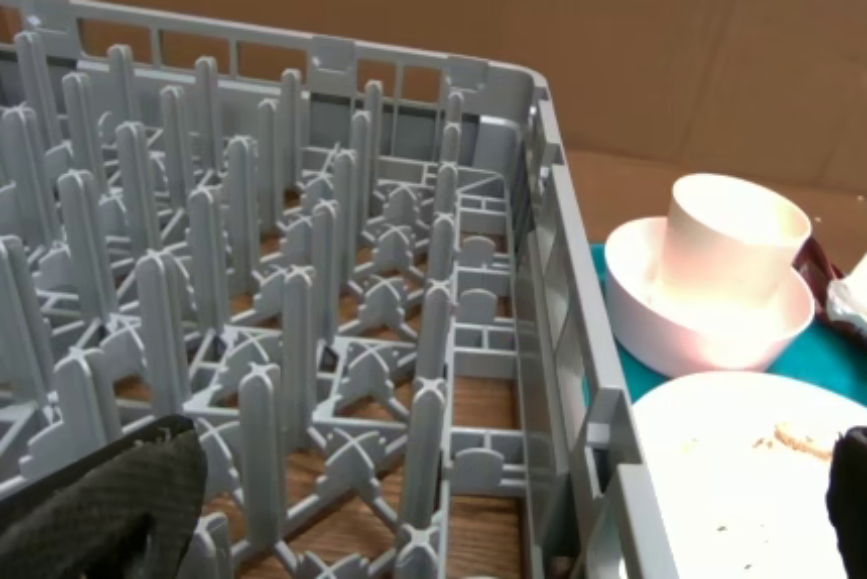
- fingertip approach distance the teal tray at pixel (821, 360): 24.9 cm
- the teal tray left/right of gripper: Right
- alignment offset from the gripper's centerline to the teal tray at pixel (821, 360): Right 18.4 cm, down 17.8 cm
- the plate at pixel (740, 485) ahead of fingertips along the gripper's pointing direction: 14.2 cm
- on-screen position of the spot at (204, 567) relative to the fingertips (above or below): Below
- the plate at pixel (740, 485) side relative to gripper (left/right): Right
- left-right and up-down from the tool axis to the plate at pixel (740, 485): Right 10.1 cm, down 16.5 cm
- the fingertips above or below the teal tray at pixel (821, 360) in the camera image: Below
